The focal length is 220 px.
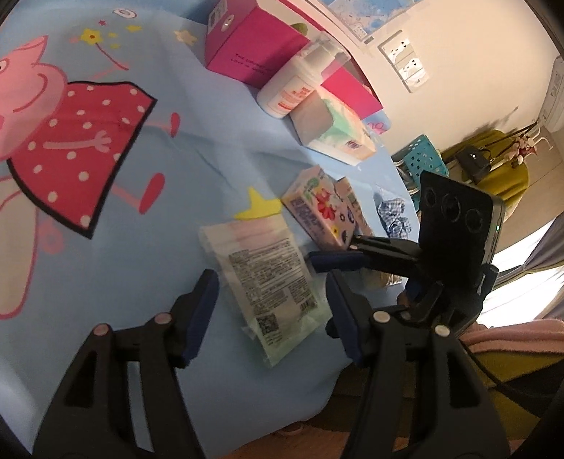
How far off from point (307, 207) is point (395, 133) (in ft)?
2.65

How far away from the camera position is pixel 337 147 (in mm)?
260

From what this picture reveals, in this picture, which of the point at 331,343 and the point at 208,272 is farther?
the point at 331,343

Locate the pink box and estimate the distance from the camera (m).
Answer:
(259, 49), 0.180 m

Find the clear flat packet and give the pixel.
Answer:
[264,281]

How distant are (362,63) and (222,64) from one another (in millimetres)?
423

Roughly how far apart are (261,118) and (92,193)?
183mm

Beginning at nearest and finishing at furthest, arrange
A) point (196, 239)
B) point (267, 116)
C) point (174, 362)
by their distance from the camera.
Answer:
point (174, 362) < point (196, 239) < point (267, 116)

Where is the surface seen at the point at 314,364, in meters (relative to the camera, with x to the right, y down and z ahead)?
(0.026, 0.103, 0.147)

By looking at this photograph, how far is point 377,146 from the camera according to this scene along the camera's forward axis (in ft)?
1.74

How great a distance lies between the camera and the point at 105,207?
0.09 metres

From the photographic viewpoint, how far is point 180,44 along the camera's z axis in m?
0.17

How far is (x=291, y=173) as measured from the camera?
0.701 ft

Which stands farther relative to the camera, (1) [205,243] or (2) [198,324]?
(1) [205,243]

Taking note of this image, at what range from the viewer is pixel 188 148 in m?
0.14

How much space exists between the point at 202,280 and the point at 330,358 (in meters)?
0.13

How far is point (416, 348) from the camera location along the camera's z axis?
0.07 metres

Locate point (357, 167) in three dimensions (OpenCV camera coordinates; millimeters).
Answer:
(126, -101, 346)

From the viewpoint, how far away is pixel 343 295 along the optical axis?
95mm
